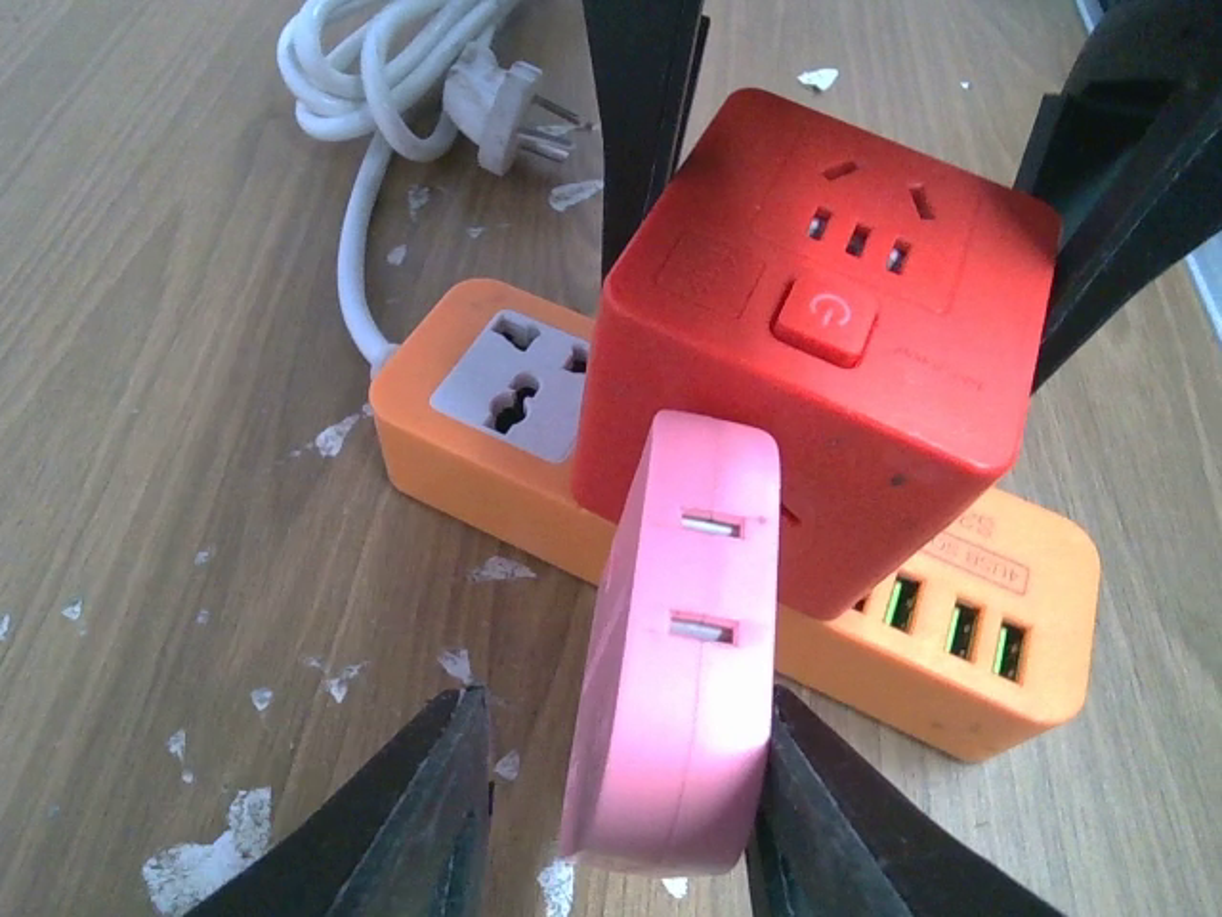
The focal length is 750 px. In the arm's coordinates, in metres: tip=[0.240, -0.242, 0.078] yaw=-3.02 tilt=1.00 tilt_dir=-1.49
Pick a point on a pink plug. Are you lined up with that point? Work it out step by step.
Pink plug: at (669, 759)
Spot straight below the gripper: (614, 735)
Offset right in the picture ≈ 0.005 m
Offset up in the picture ≈ -0.006 m
Picture right, in the arm's axes = (cos(yaw), sin(yaw)) = (cos(-3.02), sin(-3.02)) = (-0.993, -0.121)
Picture up, in the arm's axes = (-sin(yaw), cos(yaw)) = (0.121, -0.993)
Move = offset right × picture right + offset up × picture up = 0.005 × (-0.993, -0.121) + (-0.006) × (0.121, -0.993) = (-0.006, 0.005) m
Target = tip + move = (0.240, -0.242) + (-0.006, 0.005) = (0.234, -0.237) m
Length of the move = √((-0.006)² + 0.005²) = 0.008 m
Lined up (within 0.02 m)? 0.008 < 0.02, so yes
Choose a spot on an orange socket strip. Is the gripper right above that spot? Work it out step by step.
Orange socket strip: at (965, 650)
Spot straight below the gripper: (614, 735)
Offset right in the picture ≈ 0.072 m
Offset up in the picture ≈ 0.024 m
Picture right, in the arm's axes = (cos(yaw), sin(yaw)) = (cos(-3.02), sin(-3.02)) = (-0.993, -0.121)
Picture up, in the arm's axes = (-sin(yaw), cos(yaw)) = (0.121, -0.993)
Move = offset right × picture right + offset up × picture up = 0.072 × (-0.993, -0.121) + 0.024 × (0.121, -0.993) = (-0.069, -0.033) m
Target = tip + move = (0.240, -0.242) + (-0.069, -0.033) = (0.171, -0.275) m
Length of the move = √((-0.069)² + (-0.033)²) = 0.076 m
Lined up (within 0.02 m)? 0.076 ≥ 0.02, so no
